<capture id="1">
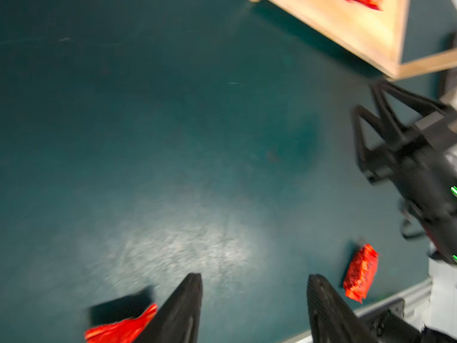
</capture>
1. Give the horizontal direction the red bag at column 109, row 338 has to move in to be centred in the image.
right
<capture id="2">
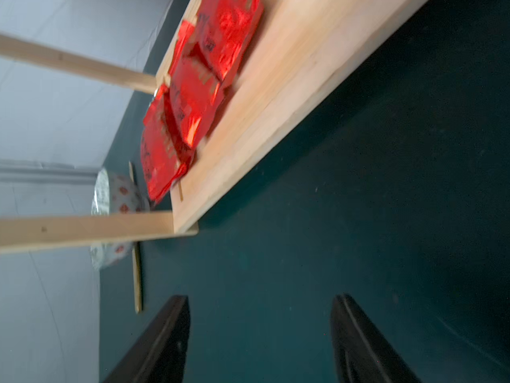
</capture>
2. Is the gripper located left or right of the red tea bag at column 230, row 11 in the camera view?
right
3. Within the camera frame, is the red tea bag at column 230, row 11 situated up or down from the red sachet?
up
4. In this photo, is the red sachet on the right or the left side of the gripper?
left
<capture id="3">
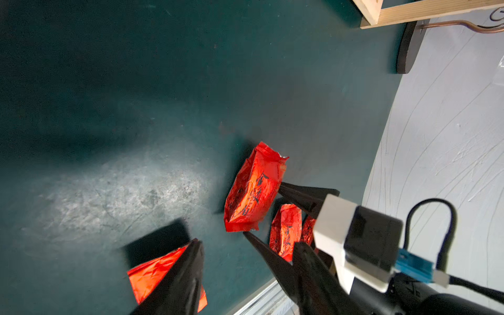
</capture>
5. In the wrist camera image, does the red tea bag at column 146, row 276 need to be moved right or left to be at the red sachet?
right
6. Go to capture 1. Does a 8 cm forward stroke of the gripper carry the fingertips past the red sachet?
no
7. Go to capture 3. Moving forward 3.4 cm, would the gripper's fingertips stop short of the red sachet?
yes
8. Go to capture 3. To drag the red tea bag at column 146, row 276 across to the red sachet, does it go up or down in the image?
up
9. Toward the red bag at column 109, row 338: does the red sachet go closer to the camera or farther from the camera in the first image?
closer
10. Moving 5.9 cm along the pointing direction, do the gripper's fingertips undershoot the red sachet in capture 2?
yes
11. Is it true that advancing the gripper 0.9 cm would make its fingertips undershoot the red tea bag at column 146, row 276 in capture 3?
yes
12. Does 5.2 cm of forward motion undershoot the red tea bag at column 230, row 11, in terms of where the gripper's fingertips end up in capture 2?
yes
